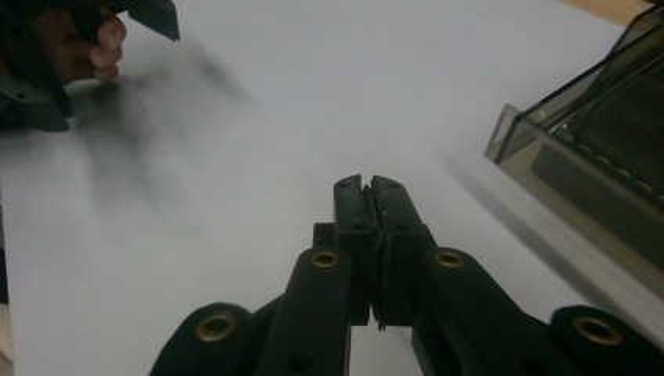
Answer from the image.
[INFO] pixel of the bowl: not in this picture
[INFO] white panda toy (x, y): not in this picture
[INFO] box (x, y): x=594, y=133
